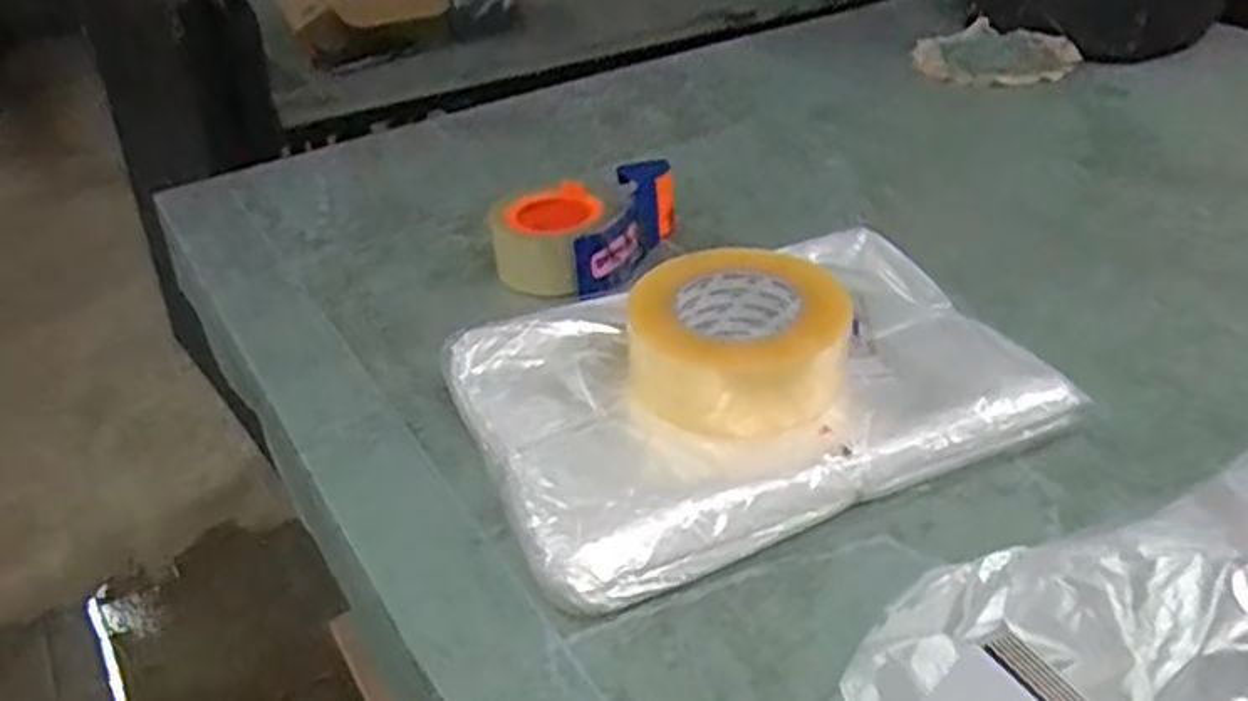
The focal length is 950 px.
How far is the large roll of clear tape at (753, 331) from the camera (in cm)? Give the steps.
Edge pixels: (627, 337), (850, 337)
Actual span: about 13.9 cm
Span in pixels = 850 - 627 = 223 px
Depth = focal length * actual span / span in pixels = 950 * 13.9 / 223 = 59.2 cm
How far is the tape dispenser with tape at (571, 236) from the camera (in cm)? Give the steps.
Edge pixels: (495, 261), (675, 212)
Actual span: about 15.4 cm
Span in pixels = sqrt((675 - 495)^2 + (261 - 212)^2) = 187 px
Depth = focal length * actual span / span in pixels = 950 * 15.4 / 187 = 78.2 cm
